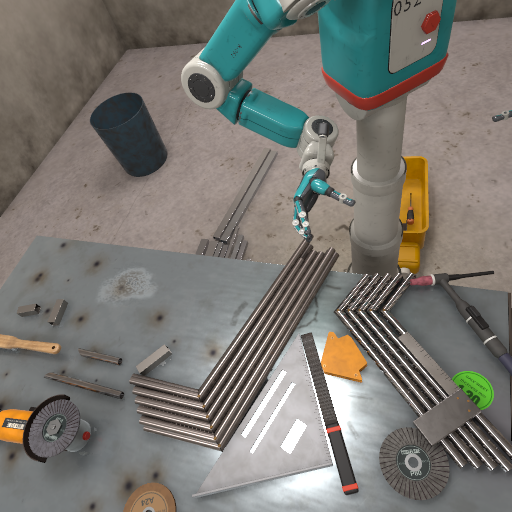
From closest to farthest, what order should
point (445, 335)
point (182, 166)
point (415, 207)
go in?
point (445, 335)
point (415, 207)
point (182, 166)

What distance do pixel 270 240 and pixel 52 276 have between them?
3.935 ft

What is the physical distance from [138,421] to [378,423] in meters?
0.46

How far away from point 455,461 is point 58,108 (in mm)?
3400

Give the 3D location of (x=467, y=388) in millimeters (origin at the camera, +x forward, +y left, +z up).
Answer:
(712, -365, -229)

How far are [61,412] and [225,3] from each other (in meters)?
3.25

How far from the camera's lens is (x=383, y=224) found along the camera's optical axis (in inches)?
38.55

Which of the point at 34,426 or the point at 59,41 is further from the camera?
the point at 59,41

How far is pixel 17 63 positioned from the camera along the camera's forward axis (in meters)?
2.78

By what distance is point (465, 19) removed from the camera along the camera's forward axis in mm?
2776

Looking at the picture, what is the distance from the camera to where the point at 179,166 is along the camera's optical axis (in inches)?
103.82

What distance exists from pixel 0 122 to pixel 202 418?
278.1cm

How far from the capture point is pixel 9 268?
2476 mm

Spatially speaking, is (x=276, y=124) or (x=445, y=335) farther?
(x=445, y=335)

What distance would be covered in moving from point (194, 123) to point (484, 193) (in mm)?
1870

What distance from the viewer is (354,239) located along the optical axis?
3.527ft

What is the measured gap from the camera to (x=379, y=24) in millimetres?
565

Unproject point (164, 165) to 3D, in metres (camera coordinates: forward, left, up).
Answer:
(2.679, 0.595, 0.589)

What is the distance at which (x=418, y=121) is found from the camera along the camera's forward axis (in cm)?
235.3

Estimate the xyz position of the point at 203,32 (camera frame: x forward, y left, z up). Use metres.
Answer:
(3.404, 0.434, 1.847)

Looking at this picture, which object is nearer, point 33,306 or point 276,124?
point 276,124

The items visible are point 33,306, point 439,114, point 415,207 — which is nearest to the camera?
point 33,306

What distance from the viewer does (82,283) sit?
1065mm
